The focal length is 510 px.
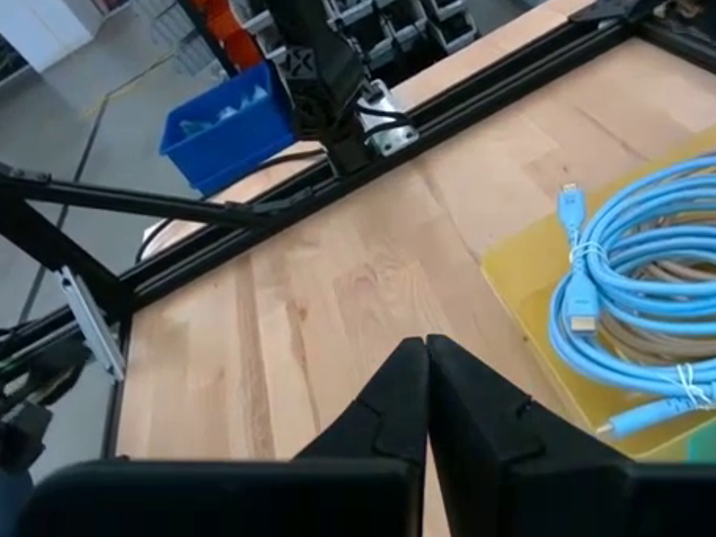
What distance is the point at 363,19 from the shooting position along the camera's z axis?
204.1 cm

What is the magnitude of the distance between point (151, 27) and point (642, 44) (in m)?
2.395

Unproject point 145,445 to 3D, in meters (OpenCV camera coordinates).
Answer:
(-0.216, 0.179, 0.519)

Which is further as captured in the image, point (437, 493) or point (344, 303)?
point (344, 303)

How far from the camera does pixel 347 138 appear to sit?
0.606 meters

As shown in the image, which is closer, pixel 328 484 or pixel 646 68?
pixel 328 484

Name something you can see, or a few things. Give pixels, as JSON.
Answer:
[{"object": "light blue cable", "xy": [701, 281]}]

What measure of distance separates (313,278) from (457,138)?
0.244 m

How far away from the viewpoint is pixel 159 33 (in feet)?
7.907

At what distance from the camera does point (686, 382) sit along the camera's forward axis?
25.5 cm

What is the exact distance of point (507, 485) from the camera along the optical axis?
2.22 inches

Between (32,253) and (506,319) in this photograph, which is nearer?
(506,319)

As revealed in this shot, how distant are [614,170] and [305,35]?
330mm

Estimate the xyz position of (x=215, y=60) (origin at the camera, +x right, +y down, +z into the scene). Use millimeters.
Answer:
(-709, -1040, 2549)

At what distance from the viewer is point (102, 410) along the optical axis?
0.587 m

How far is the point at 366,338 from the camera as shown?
480 millimetres

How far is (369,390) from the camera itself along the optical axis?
0.254 ft

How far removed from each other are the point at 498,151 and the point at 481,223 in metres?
0.110
